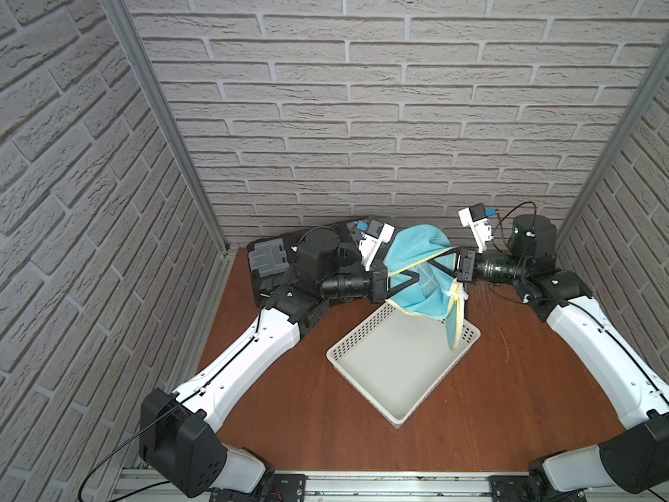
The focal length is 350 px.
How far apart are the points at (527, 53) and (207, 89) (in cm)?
76.7
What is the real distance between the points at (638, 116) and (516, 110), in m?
0.30
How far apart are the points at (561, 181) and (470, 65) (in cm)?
47.6
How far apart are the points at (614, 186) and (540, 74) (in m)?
0.38
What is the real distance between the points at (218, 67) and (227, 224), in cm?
50.2
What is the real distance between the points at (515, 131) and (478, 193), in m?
0.21
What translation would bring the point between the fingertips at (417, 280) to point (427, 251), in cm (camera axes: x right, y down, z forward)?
1.9, -5.5, -0.1
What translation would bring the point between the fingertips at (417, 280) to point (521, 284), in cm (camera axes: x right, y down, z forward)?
15.8, 0.7, -9.4
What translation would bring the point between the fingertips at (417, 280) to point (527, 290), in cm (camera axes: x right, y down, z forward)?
16.2, 1.7, -10.6
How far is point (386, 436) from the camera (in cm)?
83.5
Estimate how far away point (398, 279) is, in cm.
65.7
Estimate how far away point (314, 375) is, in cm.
92.8
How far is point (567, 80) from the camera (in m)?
0.84
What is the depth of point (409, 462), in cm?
80.4
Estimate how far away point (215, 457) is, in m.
0.44
